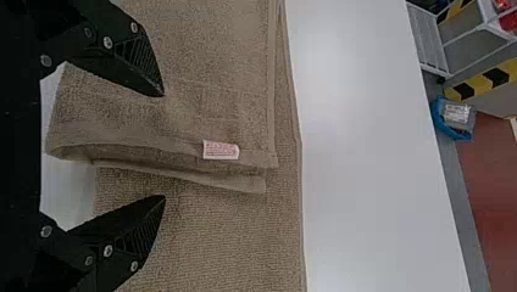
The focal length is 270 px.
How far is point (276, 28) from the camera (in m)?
0.289
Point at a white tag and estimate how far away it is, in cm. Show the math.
Position in the image: (221, 150)
Opposite edges: (204, 149), (239, 153)
Apparent size = √((239 - 204)² + (153 - 149)²) = 35 px
Real size ≈ 2.9 cm
Depth = focal length · real size / apparent size = 270 · 2.9 / 35 = 22.4 cm
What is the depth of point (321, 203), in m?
0.264
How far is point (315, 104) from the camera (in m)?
0.299
